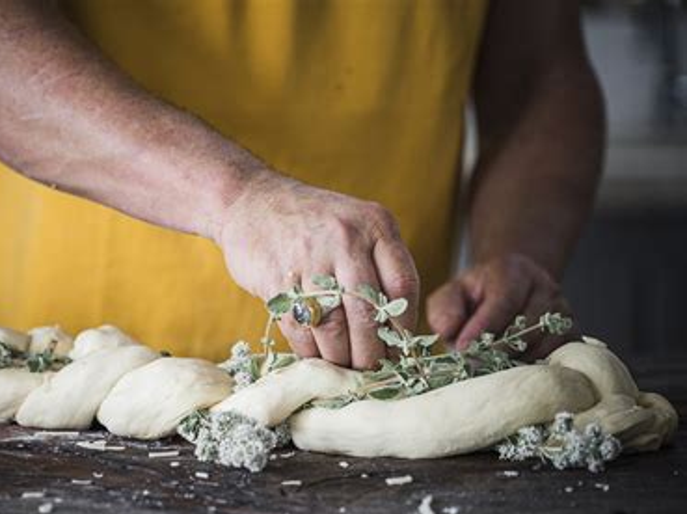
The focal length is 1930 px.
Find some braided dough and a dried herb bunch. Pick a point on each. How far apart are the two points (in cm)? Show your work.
Braided dough: at (278, 399), depth ≈ 110.9 cm
Dried herb bunch: at (397, 339), depth ≈ 109.7 cm
Offset in the image plane ≈ 7.6 cm
Depth offset = 110.9 - 109.7 = 1.2 cm
Distance = √(offset in the image plane² + depth offset²) = √(7.6² + 1.2²) = 7.7 cm
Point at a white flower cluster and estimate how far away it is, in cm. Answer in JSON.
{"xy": [563, 446], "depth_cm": 105.9}
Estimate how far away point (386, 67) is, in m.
1.504
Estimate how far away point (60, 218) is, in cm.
149.4
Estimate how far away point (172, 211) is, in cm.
121.1
